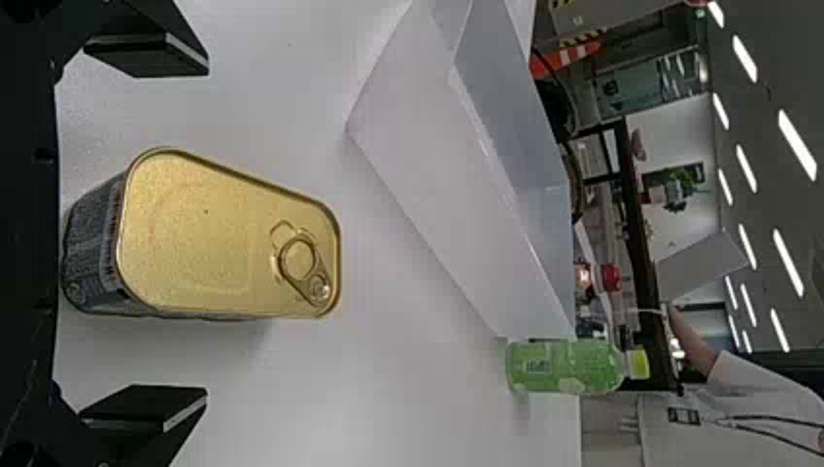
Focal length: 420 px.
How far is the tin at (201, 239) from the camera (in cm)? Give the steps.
Physical span ≈ 5.7 cm
Edges: (198, 317), (206, 160)
Apparent span = √((206 - 198)² + (317 - 160)²) = 157 px
Distance from the camera = focal length · physical span / apparent span = 420 · 5.7 / 157 = 15.2 cm
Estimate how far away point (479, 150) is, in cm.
29.3
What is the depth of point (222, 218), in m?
0.156
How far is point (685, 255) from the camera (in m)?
1.370
